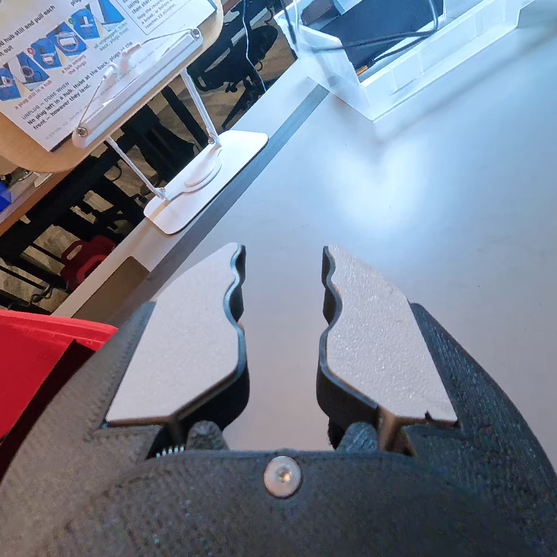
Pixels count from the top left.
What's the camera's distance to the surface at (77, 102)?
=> around 35.4 centimeters
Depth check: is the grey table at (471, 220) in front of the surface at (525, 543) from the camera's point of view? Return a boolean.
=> false
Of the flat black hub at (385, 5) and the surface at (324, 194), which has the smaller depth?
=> the surface at (324, 194)
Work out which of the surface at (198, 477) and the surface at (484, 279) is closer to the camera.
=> the surface at (198, 477)
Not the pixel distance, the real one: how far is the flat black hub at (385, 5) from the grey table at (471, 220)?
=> around 36.2 centimeters
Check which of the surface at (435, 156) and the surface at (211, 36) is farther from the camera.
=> the surface at (211, 36)
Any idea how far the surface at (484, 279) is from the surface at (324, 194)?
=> around 18.6 centimeters
